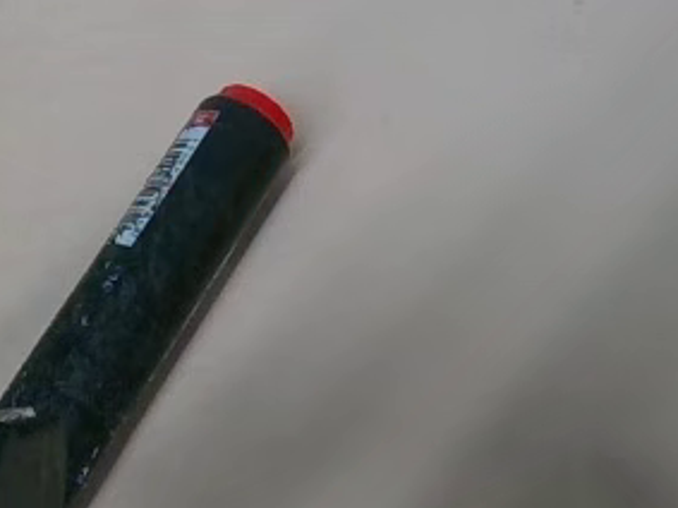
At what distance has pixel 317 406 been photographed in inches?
5.41

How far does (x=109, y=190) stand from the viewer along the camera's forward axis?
0.16 metres

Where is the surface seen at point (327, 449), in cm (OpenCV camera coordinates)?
(-0.2, 2.8, 13.4)

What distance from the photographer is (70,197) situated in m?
0.16

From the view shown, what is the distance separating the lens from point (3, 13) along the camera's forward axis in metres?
0.18

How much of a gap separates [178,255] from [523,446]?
0.06 m

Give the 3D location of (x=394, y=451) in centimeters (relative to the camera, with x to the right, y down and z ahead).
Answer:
(0.8, 2.8, 13.4)

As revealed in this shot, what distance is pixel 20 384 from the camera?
0.13m

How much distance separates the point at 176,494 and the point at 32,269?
0.04m

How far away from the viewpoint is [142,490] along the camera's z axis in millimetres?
131

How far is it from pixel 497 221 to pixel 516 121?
2.1cm

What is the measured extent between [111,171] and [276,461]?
5.9 cm

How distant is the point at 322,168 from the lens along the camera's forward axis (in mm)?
159

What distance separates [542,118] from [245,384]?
0.07 metres

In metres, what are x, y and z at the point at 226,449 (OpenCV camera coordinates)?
(-0.016, 0.028, 0.134)

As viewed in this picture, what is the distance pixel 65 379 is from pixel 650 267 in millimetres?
89

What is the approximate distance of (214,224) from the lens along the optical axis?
139 mm

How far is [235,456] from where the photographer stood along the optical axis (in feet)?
0.44
